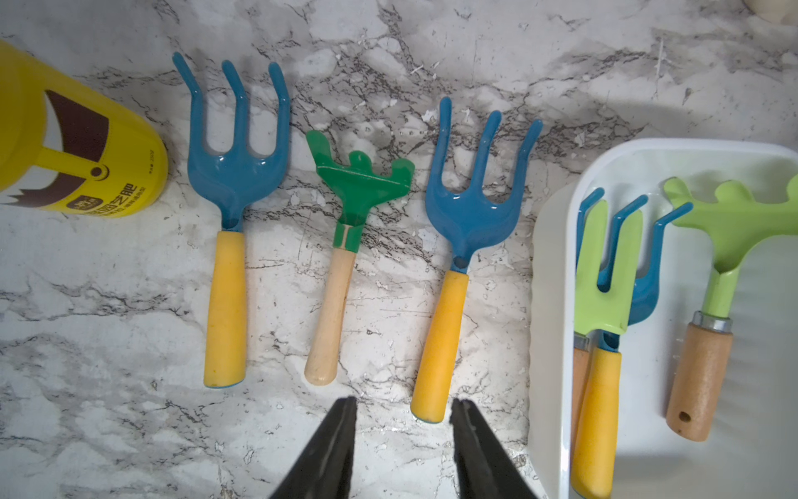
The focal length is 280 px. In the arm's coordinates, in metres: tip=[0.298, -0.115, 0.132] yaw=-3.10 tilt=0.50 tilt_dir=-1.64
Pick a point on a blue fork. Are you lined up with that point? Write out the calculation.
Blue fork: pixel (470, 206)
Going straight down, the gripper lands at: (392, 327)
Offset right in the image ~ 0.058 m
Offset up in the image ~ 0.087 m
Image right, in the arm's axes = (cos(yaw), sin(yaw)) = (cos(-3.10), sin(-3.10)) = (-0.999, -0.042)
Image up, in the arm's axes = (-sin(yaw), cos(yaw)) = (0.042, -0.999)
Move = offset right * image right + offset up * image up = 0.058 * (-0.999, -0.042) + 0.087 * (0.042, -0.999) = (-0.054, -0.089) m
New position = tip + move = (0.298, -0.115) + (-0.054, -0.089) = (0.244, -0.204) m
Distance to move = sqrt((-0.054)**2 + (-0.089)**2) = 0.104 m
Lined up (within 0.02 m)? 0.104 >= 0.02, so no
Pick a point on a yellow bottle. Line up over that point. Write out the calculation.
Yellow bottle: pixel (85, 151)
Going straight down, the gripper lands at: (392, 327)
Offset right in the image ~ -0.166 m
Offset up in the image ~ 0.103 m
Image right, in the arm's axes = (cos(yaw), sin(yaw)) = (cos(-3.10), sin(-3.10)) = (-0.999, -0.042)
Image up, in the arm's axes = (-sin(yaw), cos(yaw)) = (0.042, -0.999)
Move = offset right * image right + offset up * image up = -0.166 * (-0.999, -0.042) + 0.103 * (0.042, -0.999) = (0.170, -0.096) m
New position = tip + move = (0.298, -0.115) + (0.170, -0.096) = (0.468, -0.211) m
Distance to move = sqrt(0.170**2 + (-0.096)**2) = 0.195 m
Lined up to begin with (within 0.02 m)? 0.195 >= 0.02, so no
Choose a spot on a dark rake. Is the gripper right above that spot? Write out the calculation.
Dark rake: pixel (357, 185)
Going straight down, the gripper lands at: (392, 327)
Offset right in the image ~ -0.026 m
Offset up in the image ~ 0.100 m
Image right, in the arm's axes = (cos(yaw), sin(yaw)) = (cos(-3.10), sin(-3.10)) = (-0.999, -0.042)
Image up, in the arm's axes = (-sin(yaw), cos(yaw)) = (0.042, -0.999)
Move = offset right * image right + offset up * image up = -0.026 * (-0.999, -0.042) + 0.100 * (0.042, -0.999) = (0.030, -0.099) m
New position = tip + move = (0.298, -0.115) + (0.030, -0.099) = (0.328, -0.214) m
Distance to move = sqrt(0.030**2 + (-0.099)**2) = 0.103 m
Lined up (within 0.02 m)? 0.103 >= 0.02, so no
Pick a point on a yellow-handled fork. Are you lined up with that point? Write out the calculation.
Yellow-handled fork: pixel (597, 411)
Going straight down, the gripper lands at: (392, 327)
Offset right in the image ~ 0.143 m
Offset up in the image ~ -0.050 m
Image right, in the arm's axes = (cos(yaw), sin(yaw)) = (cos(-3.10), sin(-3.10)) = (-0.999, -0.042)
Image up, in the arm's axes = (-sin(yaw), cos(yaw)) = (0.042, -0.999)
Move = offset right * image right + offset up * image up = 0.143 * (-0.999, -0.042) + (-0.050) * (0.042, -0.999) = (-0.145, 0.044) m
New position = tip + move = (0.298, -0.115) + (-0.145, 0.044) = (0.153, -0.071) m
Distance to move = sqrt((-0.145)**2 + 0.044**2) = 0.152 m
Lined up (within 0.02 m)? 0.152 >= 0.02, so no
